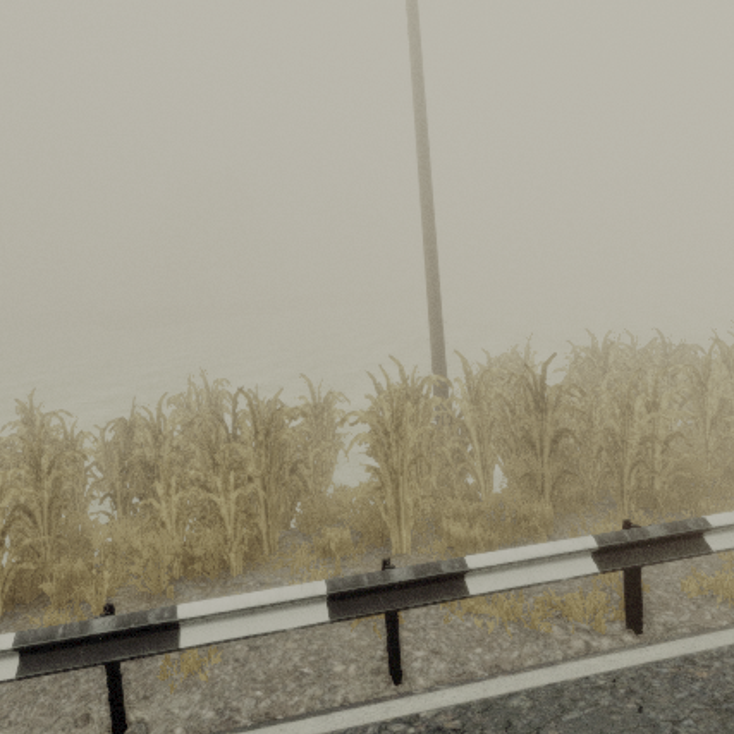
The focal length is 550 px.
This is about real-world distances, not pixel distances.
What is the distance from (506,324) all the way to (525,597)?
1332 inches

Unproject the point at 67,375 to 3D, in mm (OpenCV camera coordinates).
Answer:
(-15116, 390, 26832)

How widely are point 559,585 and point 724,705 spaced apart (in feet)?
5.96

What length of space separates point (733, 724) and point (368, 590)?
2313 millimetres

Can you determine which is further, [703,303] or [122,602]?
[703,303]

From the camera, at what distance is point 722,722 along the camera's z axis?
3.74m

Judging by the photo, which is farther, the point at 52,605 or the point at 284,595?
the point at 52,605

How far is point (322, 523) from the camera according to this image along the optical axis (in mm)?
7230

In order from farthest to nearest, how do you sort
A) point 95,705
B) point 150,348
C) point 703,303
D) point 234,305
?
point 234,305 > point 703,303 > point 150,348 > point 95,705

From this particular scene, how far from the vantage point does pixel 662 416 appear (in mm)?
6750

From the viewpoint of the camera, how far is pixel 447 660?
4607 millimetres

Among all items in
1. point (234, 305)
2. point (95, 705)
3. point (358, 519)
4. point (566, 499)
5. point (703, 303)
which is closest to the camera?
point (95, 705)

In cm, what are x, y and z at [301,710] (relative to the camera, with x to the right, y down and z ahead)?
(-48, 242, 412)

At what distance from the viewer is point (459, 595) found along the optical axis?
13.5ft

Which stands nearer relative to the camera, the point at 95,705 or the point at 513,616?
the point at 95,705

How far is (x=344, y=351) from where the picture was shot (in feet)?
95.2

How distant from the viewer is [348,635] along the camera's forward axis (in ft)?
16.4

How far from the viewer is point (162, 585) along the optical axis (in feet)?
18.5

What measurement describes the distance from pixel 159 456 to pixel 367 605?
4.70m

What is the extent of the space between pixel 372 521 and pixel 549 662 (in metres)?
2.57

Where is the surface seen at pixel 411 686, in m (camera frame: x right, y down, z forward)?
(0.31, 2.34, 4.32)
